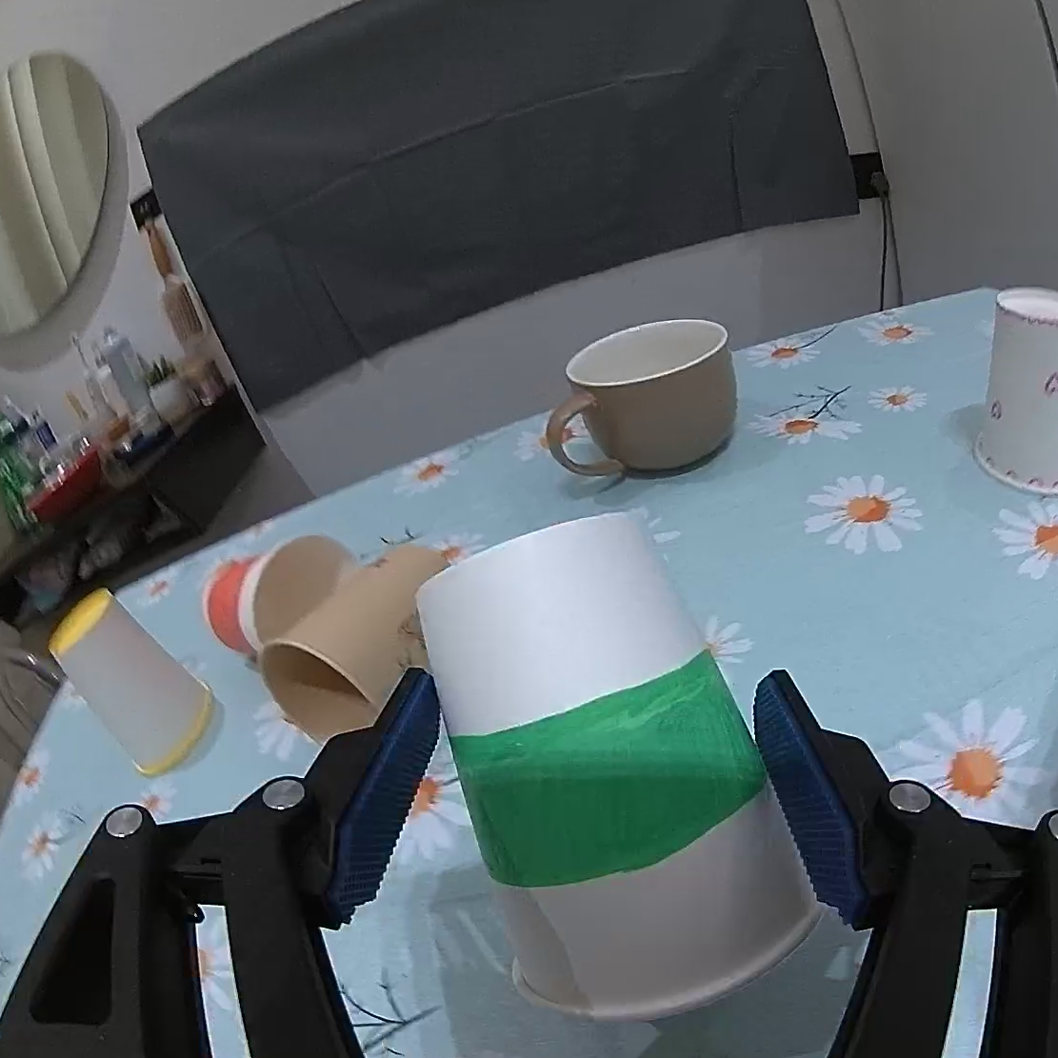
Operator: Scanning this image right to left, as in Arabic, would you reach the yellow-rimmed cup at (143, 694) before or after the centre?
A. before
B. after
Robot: B
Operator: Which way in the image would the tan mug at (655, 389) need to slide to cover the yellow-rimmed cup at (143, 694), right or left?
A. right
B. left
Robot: B
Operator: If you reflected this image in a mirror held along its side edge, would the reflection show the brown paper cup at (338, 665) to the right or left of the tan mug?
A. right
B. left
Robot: A
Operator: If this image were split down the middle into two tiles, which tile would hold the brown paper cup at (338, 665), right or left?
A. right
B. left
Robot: B
